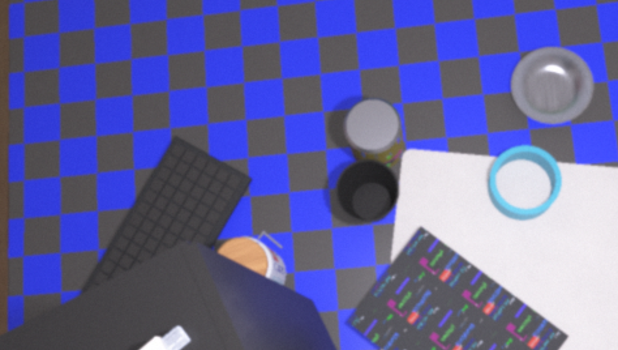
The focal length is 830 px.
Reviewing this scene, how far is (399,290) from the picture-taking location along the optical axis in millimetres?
1082

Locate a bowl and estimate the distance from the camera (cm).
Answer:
[552,85], 113.5 cm

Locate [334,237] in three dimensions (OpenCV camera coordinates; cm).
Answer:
(3.5, 8.6, 113.7)

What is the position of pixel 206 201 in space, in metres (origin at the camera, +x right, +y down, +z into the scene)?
(-0.143, 0.038, 1.156)

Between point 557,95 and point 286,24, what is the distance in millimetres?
400

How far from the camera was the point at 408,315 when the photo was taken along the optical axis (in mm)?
1074

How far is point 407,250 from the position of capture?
43.01 inches

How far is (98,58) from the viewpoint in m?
1.247

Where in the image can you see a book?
[458, 331]

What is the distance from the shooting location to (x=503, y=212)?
109.0 cm

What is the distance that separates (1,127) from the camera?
2150 millimetres

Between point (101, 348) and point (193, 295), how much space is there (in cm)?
7.2

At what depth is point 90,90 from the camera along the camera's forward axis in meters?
1.238

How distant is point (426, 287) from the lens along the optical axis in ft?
3.536
